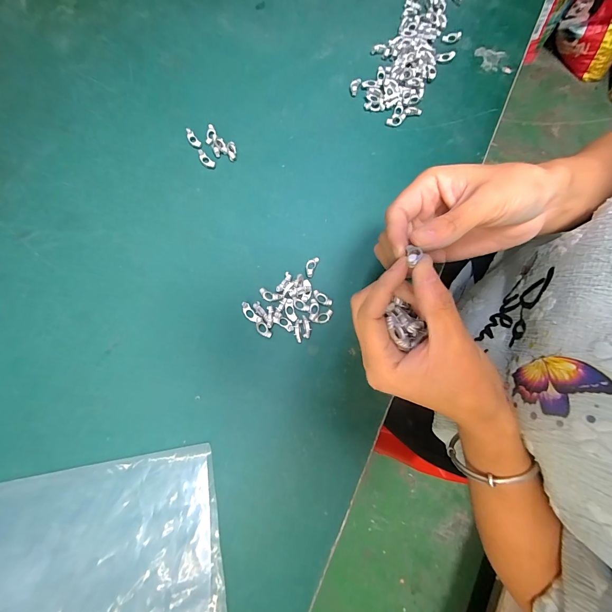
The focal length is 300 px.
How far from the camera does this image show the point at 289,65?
1.160 feet

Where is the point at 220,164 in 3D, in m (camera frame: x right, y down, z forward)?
(-0.089, -0.148, 0.317)

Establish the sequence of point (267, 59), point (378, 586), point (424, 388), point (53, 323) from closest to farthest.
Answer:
point (424, 388) < point (53, 323) < point (267, 59) < point (378, 586)

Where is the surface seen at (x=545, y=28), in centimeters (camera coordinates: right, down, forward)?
(98.3, -113.9, 124.7)

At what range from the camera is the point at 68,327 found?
0.279 meters

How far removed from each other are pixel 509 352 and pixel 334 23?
41.2 cm

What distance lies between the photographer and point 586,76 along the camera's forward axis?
51.66 inches

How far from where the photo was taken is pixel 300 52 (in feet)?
1.164

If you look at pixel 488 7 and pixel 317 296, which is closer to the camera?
pixel 317 296

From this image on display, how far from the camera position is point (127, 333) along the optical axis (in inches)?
10.96

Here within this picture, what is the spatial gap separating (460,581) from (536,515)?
967mm

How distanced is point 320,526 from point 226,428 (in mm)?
111

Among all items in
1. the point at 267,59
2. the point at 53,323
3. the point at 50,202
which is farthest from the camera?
the point at 267,59

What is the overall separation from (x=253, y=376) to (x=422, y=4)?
18.51 inches

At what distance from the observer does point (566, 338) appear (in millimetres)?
189

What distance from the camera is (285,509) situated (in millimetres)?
253

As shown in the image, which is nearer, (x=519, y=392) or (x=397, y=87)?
(x=519, y=392)

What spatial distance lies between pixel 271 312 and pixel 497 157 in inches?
52.42

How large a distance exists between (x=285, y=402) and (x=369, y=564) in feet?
3.014

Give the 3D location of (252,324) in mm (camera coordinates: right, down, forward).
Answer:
(-49, 17, 279)

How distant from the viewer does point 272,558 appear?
245 mm

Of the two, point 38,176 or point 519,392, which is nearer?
point 519,392

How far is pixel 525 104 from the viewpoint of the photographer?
126.3 cm
